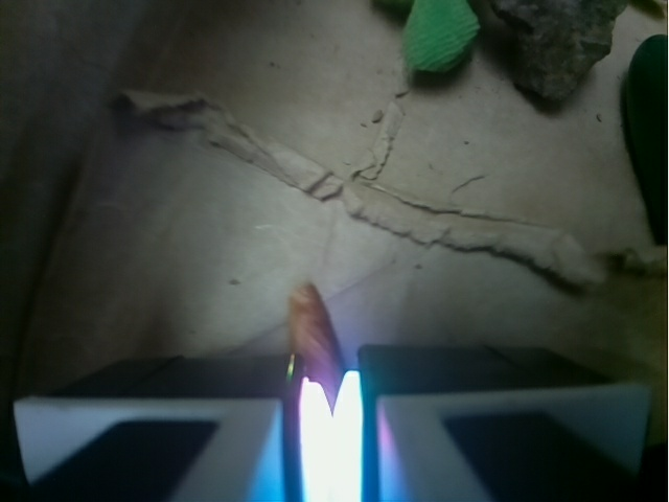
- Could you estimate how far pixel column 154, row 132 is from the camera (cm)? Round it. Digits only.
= 9
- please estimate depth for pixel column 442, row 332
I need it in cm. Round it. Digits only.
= 8
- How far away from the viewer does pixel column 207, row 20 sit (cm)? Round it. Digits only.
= 10
